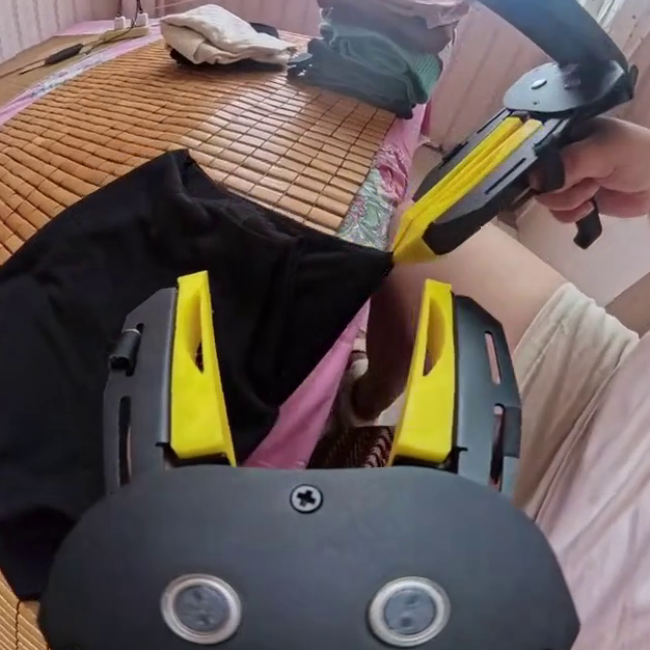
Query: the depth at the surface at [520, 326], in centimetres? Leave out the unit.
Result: 21.1
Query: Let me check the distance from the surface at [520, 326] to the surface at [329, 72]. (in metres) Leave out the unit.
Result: 0.551
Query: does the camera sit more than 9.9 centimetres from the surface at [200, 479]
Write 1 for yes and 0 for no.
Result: 0
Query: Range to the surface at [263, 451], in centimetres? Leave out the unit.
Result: 22.1
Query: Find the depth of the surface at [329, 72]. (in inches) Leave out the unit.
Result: 16.6
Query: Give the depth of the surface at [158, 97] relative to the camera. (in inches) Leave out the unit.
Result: 14.9
